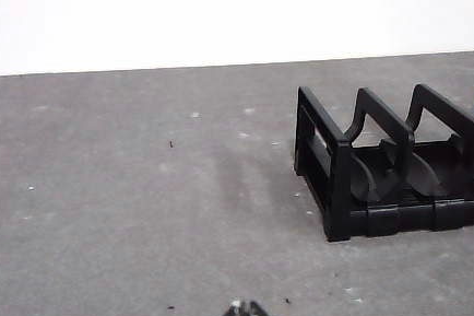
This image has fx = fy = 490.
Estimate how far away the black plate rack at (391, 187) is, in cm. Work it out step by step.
True size ≈ 11.0 cm
Edges: (437, 93), (442, 229)
Apparent size = sqrt((442 - 437)^2 + (229 - 93)^2) = 136 px
Distance from the camera = focal length * true size / apparent size = 490 * 11.0 / 136 = 39.6 cm
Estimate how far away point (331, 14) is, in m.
0.749
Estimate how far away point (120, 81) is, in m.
0.688
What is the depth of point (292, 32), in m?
0.754
